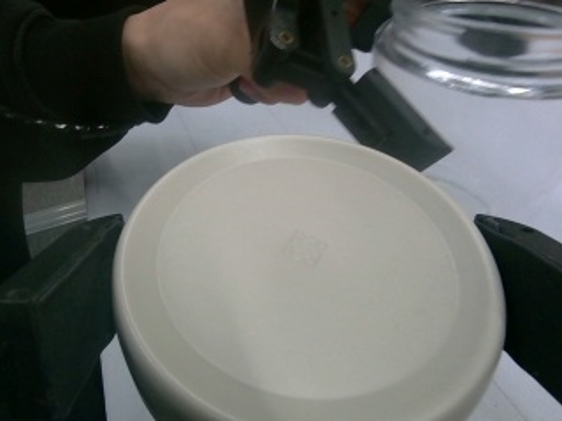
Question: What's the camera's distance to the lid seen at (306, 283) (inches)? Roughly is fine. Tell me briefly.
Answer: The estimated depth of the lid seen at (306, 283) from the camera is 3 in.

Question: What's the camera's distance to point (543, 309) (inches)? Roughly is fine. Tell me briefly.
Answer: The estimated depth of point (543, 309) from the camera is 3 in.

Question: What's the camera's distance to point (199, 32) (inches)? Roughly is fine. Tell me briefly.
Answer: The estimated depth of point (199, 32) from the camera is 7 in.

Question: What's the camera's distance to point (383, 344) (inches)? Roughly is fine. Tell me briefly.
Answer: The estimated depth of point (383, 344) from the camera is 3 in.

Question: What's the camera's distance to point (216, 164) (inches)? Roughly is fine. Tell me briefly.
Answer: The estimated depth of point (216, 164) from the camera is 4 in.

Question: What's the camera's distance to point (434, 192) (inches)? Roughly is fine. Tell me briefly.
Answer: The estimated depth of point (434, 192) from the camera is 4 in.

